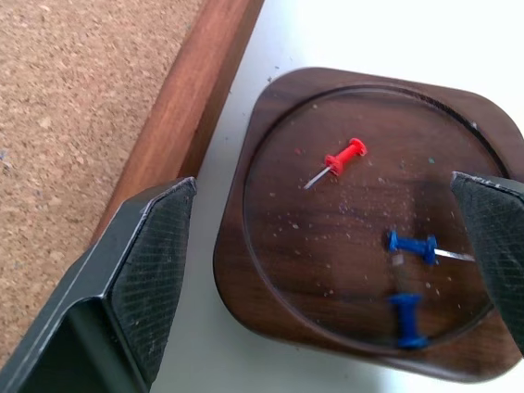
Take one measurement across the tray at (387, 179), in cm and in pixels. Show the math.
True span: about 9.1 cm
Opposite edges: (358, 356), (404, 80)
Span in pixels = sqrt((404 - 358)^2 + (356 - 80)^2) = 280 px
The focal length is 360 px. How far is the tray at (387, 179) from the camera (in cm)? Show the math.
Depth = focal length * true span / span in pixels = 360 * 9.1 / 280 = 11.7 cm
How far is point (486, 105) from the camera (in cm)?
12.6
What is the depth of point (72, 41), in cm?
14.1
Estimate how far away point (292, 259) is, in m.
0.11
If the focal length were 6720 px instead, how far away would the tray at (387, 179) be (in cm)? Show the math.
Depth = focal length * true span / span in pixels = 6720 * 9.1 / 280 = 218.4 cm
